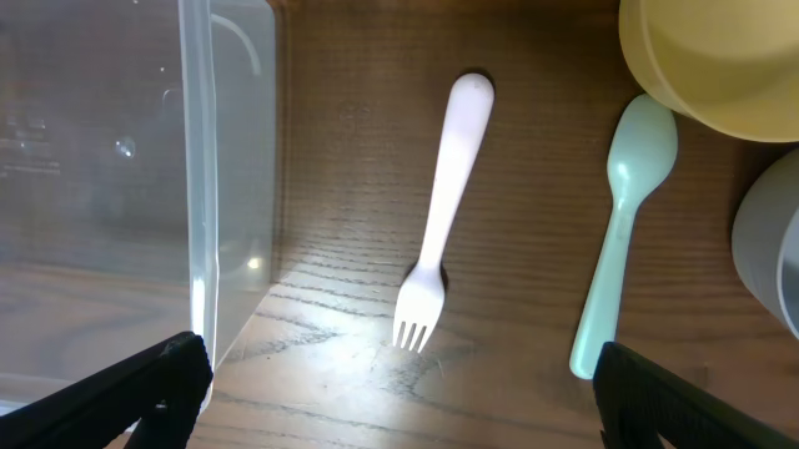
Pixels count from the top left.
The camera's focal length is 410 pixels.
If the camera turned away from the pale cup located at (778, 250) by mistake, from which edge of the view would the pale cup located at (778, 250) leave, right or left? Answer in JSON.
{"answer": "right"}
After turning the image a quarter turn counterclockwise, would the pale cup located at (778, 250) sit below or above the mint spoon located at (624, 225)? Answer in JSON.
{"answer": "above"}
If the image were rotated 90 degrees counterclockwise, would the white fork located at (436, 213) be below or above the mint spoon located at (624, 225)? Answer in JSON.
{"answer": "below"}
